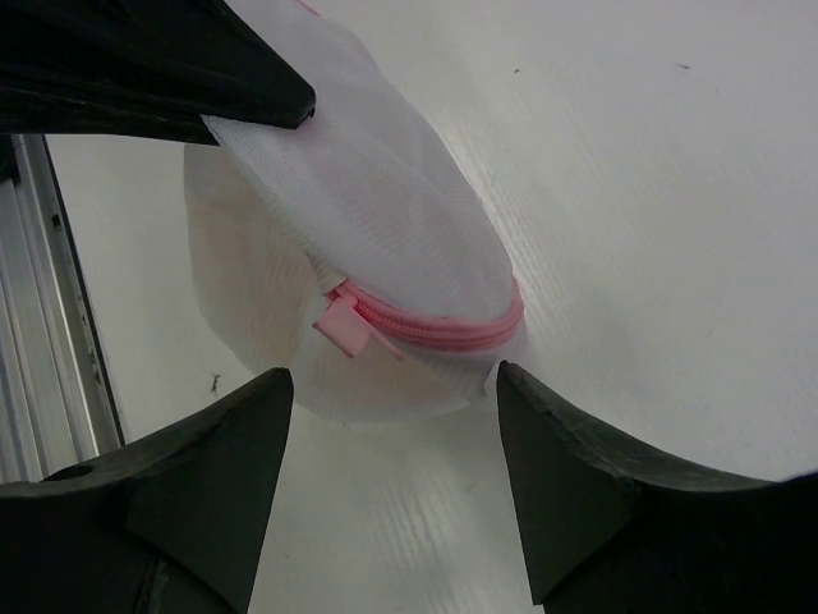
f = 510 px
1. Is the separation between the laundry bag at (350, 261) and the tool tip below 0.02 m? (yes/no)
No.
